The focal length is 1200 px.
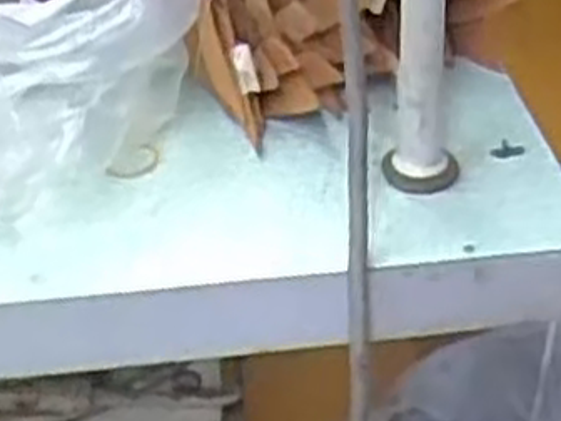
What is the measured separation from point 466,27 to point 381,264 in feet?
0.519

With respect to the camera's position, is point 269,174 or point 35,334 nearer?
point 35,334

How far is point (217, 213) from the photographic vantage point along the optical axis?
0.479 metres

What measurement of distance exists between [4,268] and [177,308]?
72 millimetres

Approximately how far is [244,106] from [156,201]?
5.4 centimetres

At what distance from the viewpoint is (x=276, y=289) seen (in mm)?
434

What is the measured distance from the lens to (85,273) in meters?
0.465

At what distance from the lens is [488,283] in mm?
447

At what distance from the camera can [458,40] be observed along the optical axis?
55.5 cm

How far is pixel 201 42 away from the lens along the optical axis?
0.502m

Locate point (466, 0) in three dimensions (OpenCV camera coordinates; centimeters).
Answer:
(8.3, -9.3, 53.6)

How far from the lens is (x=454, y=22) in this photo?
1.786 ft

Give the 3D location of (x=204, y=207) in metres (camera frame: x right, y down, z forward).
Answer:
(-0.030, -0.001, 0.479)

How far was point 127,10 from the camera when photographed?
42.2 centimetres

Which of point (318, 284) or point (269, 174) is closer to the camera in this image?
point (318, 284)

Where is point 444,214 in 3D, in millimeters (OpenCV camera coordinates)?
(62, 1, 460)

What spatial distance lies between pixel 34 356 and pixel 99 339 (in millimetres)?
26

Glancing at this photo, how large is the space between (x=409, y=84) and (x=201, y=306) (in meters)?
0.113

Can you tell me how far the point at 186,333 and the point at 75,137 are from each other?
0.082 m

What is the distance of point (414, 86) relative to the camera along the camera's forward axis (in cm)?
45.2
